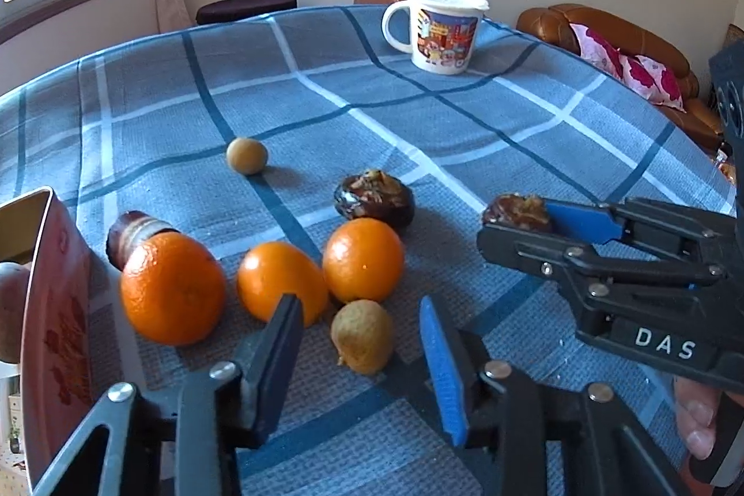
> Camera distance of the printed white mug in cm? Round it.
36
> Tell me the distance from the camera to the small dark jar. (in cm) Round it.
14
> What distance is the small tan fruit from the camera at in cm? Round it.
13
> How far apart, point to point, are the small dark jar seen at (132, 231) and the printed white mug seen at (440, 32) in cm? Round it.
36
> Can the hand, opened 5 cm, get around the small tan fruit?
Yes.
